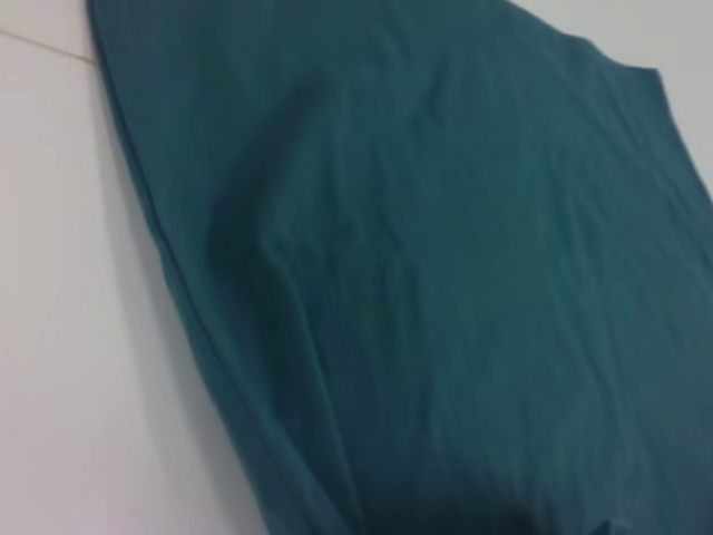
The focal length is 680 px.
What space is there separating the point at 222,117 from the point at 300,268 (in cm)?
7.6

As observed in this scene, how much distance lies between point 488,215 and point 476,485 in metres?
0.158

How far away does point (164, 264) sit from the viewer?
247 millimetres

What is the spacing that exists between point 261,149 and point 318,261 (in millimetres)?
57

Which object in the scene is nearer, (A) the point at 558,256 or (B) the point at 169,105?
(B) the point at 169,105

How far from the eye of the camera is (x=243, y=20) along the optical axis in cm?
33.4

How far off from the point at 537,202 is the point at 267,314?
22.3 cm

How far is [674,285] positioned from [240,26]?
332 millimetres

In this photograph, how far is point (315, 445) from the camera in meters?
0.245

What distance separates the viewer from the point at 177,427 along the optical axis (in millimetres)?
223

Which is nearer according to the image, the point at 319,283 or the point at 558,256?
the point at 319,283

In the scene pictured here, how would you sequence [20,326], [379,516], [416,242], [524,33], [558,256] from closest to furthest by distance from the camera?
[20,326] → [379,516] → [416,242] → [558,256] → [524,33]

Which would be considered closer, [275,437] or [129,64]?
[275,437]

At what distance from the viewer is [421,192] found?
35.4cm

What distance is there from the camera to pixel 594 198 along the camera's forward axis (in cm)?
46.1

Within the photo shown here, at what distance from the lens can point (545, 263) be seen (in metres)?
0.390

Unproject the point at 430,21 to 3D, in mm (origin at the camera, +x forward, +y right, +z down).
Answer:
(441, 53, -161)

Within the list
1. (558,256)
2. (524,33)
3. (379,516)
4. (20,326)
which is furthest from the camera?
(524,33)

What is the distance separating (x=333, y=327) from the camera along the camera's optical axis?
0.275 metres

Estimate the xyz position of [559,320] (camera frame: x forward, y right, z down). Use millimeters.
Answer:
(372, 115, 27)

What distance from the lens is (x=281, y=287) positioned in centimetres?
26.7

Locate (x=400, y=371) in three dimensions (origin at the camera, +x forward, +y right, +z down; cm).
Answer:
(28.4, 2.2, 4.2)

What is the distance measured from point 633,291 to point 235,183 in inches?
10.86
